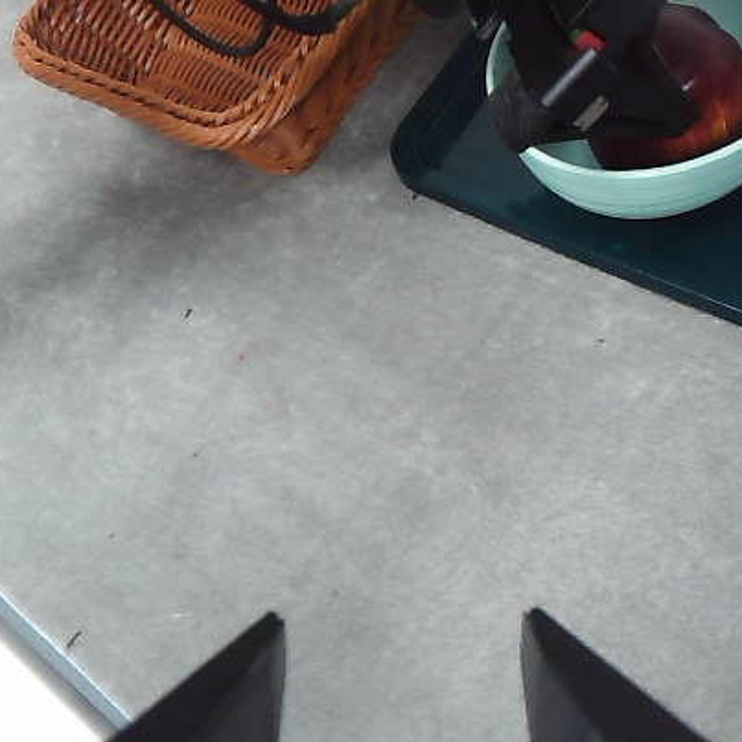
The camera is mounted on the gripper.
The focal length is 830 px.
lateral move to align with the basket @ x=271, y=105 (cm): 5 left
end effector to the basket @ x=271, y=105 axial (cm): 27
